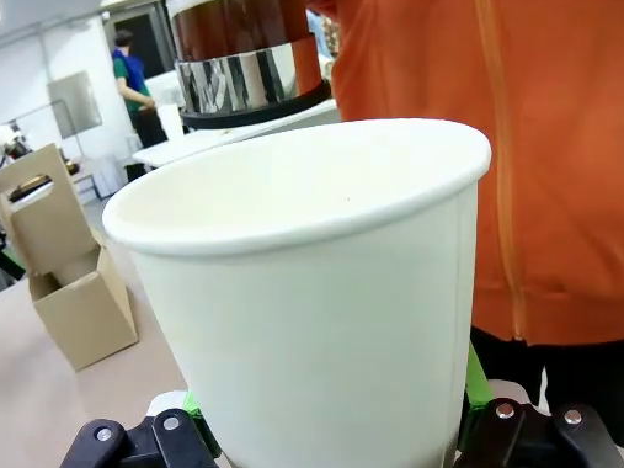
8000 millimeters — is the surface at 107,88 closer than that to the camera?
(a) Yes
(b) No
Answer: a
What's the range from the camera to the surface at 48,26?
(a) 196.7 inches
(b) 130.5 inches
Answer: a
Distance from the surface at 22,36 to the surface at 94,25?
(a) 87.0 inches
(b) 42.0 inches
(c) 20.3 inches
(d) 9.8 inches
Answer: b
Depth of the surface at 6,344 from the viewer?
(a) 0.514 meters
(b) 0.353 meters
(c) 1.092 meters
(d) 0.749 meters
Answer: a
